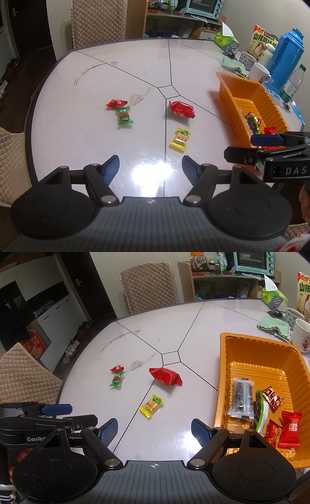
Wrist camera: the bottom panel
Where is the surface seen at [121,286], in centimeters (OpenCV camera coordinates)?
(-32.4, -97.4, 115.2)

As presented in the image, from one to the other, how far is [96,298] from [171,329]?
2886mm

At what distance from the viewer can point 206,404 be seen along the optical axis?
0.893ft

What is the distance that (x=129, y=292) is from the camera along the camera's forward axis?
101.6 cm

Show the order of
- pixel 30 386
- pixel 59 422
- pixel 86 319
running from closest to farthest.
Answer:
pixel 59 422, pixel 30 386, pixel 86 319

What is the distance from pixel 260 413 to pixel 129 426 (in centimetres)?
25.0

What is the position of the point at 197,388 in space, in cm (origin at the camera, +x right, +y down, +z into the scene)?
(9.0, 0.6, 30.0)

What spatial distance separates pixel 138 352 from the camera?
16.78 inches

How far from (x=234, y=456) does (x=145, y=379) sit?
12.06 inches

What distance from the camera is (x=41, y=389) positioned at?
74.8cm

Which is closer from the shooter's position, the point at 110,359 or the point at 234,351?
the point at 234,351

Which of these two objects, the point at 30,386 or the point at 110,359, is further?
the point at 30,386

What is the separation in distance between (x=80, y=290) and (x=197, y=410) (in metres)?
3.333

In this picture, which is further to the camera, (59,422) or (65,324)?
(65,324)

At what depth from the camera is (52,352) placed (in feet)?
6.021

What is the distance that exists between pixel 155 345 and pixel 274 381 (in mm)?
344

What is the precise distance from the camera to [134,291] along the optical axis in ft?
3.324

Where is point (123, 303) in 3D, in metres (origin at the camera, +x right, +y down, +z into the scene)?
(-0.327, -0.857, 1.299)

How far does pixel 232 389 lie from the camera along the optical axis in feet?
0.885

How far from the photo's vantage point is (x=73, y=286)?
215.7cm

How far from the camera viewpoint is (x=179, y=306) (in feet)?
1.884

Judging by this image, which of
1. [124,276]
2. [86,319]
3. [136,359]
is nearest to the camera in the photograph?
[136,359]

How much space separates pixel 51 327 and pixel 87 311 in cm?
119.4
